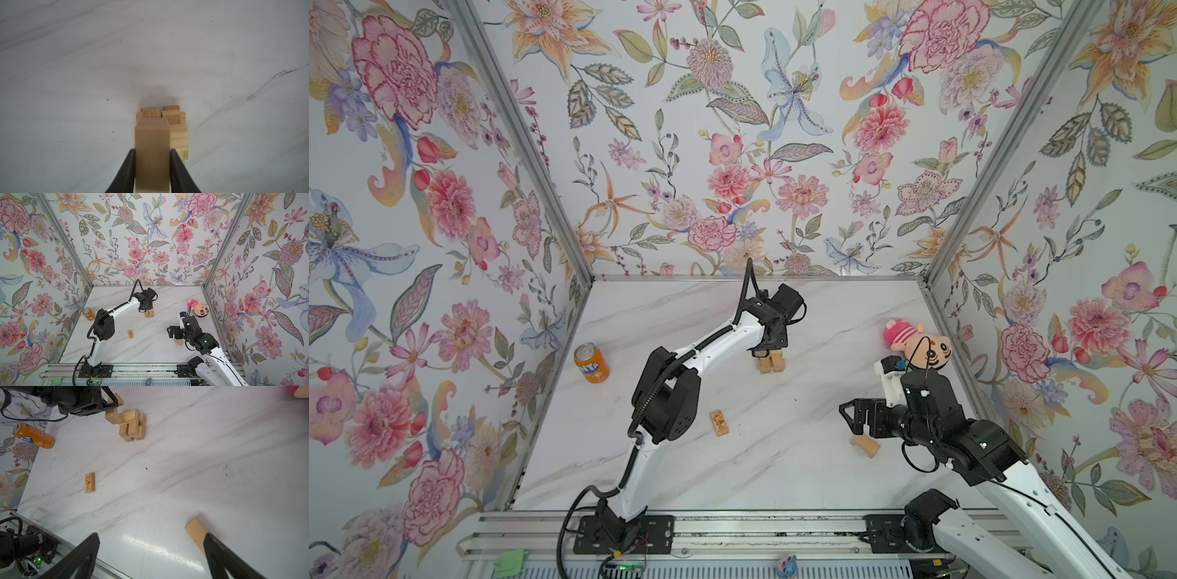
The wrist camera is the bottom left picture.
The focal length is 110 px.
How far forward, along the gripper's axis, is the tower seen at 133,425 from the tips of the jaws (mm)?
Approx. 267 mm

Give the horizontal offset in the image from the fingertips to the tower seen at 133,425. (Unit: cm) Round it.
Left 4 cm

